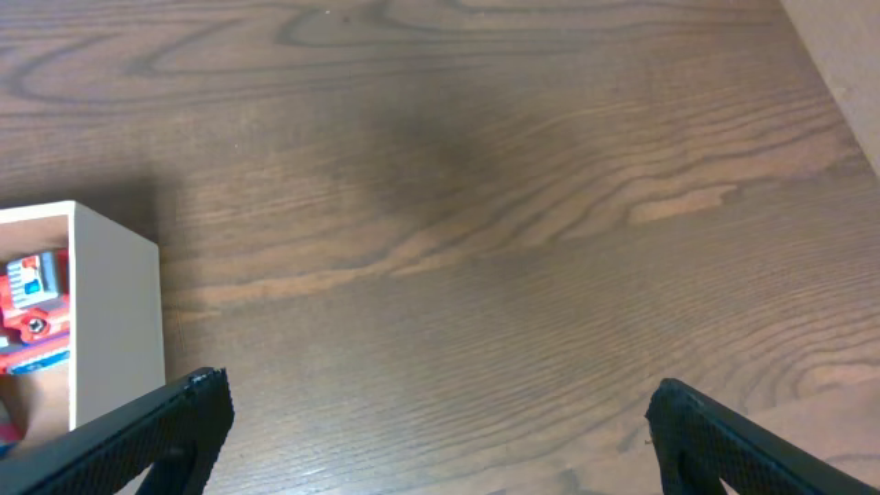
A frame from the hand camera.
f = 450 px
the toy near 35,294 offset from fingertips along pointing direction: 15.8cm.
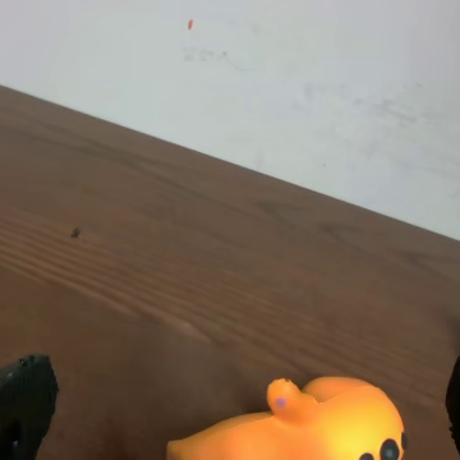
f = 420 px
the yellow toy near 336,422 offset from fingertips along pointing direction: 7.7cm.
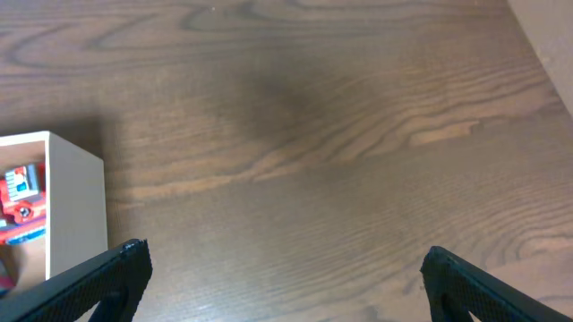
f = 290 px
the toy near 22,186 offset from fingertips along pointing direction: 16.2cm.
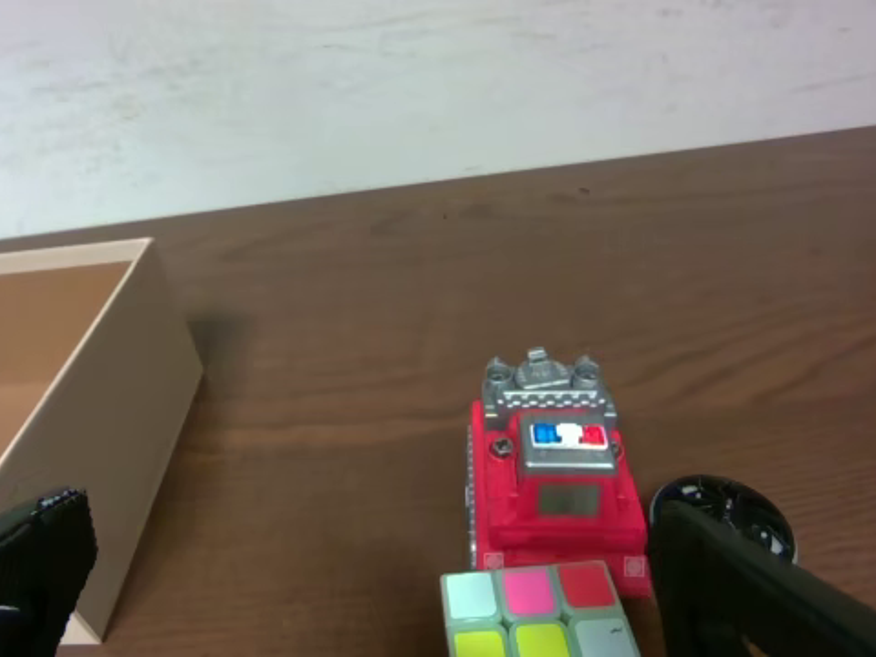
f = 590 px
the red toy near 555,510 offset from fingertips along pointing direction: 9.9cm.
